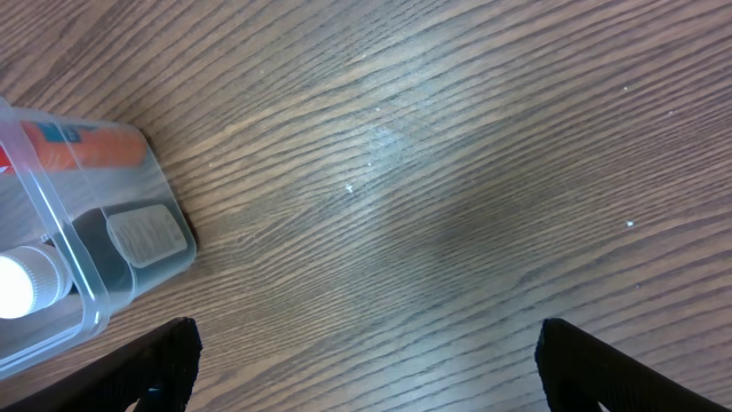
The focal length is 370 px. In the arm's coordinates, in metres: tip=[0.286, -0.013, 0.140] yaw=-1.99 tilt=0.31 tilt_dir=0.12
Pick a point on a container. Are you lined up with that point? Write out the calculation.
Container: pixel (82, 179)
Spot straight below the gripper: (401, 221)
Offset right in the image: about -0.169 m
Offset up in the image: about 0.030 m
Image right, in the arm's axes = (cos(yaw), sin(yaw)) = (cos(-1.99), sin(-1.99)) = (-0.407, -0.913)
Image up, in the arm's axes = (-sin(yaw), cos(yaw)) = (0.913, -0.407)
Move = offset right * image right + offset up * image up = -0.169 * (-0.407, -0.913) + 0.030 * (0.913, -0.407) = (0.096, 0.142) m
New position = tip + move = (0.286, -0.013) + (0.096, 0.142) = (0.382, 0.129) m
Distance to move = sqrt(0.096^2 + 0.142^2) = 0.171 m
Lined up (within 0.02 m)? 0.171 >= 0.02, so no
